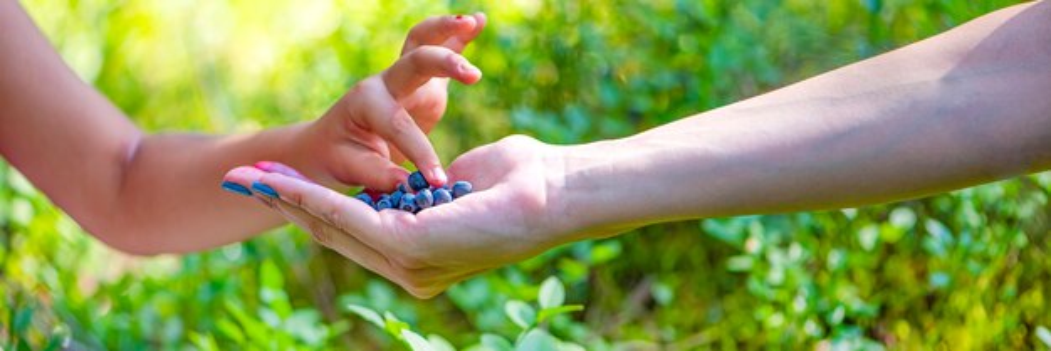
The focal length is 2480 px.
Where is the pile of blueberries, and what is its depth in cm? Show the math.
Position in the image: (415, 195)
Edges: (355, 197), (470, 188)
Size in pixels = sqrt((470 - 355)**2 + (197 - 188)**2) = 115 px
Real size ~ 6.0 cm
Distance from the camera = focal length * real size / size in pixels = 2480 * 6.0 / 115 = 129.4 cm
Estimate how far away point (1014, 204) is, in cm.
162.3
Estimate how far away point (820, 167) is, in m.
1.245
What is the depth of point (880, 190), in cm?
125.1
